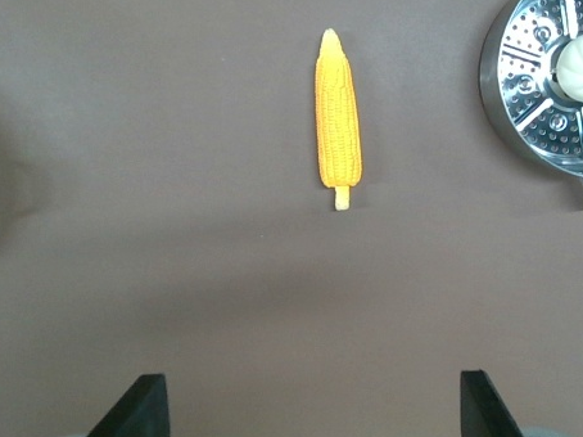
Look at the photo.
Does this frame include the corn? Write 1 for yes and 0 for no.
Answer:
1
